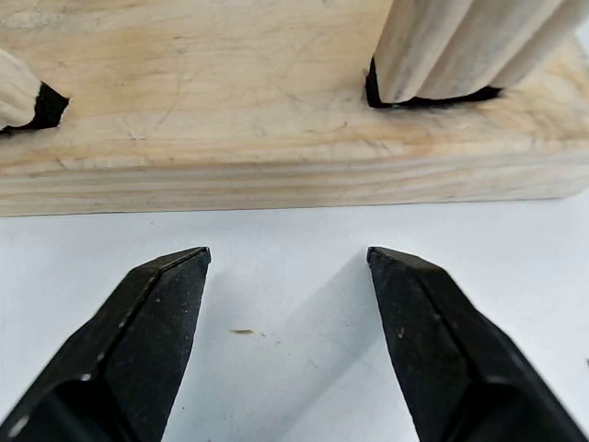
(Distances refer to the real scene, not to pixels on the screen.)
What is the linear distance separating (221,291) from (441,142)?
0.296ft

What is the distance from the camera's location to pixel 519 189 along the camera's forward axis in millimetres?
104

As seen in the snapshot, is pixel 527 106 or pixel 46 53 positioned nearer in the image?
pixel 527 106

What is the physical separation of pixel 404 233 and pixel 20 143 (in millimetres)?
148

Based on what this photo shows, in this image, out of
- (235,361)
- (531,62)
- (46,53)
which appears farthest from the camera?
(46,53)

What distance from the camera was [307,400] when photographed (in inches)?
3.61

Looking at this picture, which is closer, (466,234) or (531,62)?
(531,62)

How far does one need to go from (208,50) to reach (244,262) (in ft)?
0.287

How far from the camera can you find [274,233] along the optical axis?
115mm

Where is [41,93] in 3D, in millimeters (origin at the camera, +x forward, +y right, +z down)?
(98, -89, -52)

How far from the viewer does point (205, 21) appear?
0.403 ft

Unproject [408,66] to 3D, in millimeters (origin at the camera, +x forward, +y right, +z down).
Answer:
(74, 31, -45)

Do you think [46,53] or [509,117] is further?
[46,53]

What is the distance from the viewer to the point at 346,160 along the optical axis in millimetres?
89

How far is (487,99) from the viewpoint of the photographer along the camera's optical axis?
0.088m

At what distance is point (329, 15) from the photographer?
0.383ft

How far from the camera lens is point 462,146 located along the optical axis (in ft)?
0.272

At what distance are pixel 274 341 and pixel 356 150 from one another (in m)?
0.070

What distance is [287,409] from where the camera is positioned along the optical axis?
91 millimetres

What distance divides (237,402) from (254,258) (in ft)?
0.165

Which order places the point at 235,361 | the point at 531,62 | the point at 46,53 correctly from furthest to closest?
1. the point at 46,53
2. the point at 235,361
3. the point at 531,62

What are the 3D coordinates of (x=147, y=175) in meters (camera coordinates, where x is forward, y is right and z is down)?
(0.098, -0.050, -0.022)

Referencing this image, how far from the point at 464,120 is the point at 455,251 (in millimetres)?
46
